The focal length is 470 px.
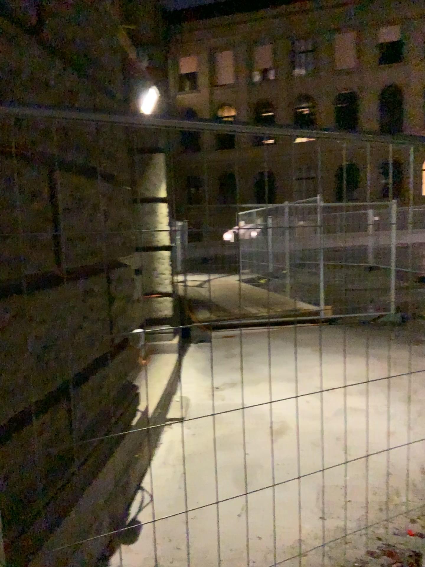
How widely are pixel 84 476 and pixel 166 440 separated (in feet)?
4.59

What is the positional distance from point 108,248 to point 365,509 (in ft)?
6.83

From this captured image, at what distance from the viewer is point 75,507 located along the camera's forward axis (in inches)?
80.7

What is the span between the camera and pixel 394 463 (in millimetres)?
3018

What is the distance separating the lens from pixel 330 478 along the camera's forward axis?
2979 millimetres

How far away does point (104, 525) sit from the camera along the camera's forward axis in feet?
7.10

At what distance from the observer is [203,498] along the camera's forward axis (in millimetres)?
2785

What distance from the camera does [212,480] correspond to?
2963 millimetres

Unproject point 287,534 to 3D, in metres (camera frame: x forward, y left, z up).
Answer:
(2.50, -0.40, -1.36)

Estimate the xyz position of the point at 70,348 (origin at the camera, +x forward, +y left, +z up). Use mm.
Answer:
(2125, 633, -317)

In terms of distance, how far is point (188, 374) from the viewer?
4367 mm

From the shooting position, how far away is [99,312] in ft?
8.27

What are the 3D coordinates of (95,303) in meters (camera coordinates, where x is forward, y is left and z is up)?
(2.46, 0.61, -0.14)

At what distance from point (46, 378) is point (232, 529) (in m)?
1.37

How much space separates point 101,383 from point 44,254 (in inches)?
31.3

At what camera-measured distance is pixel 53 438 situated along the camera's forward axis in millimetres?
1768
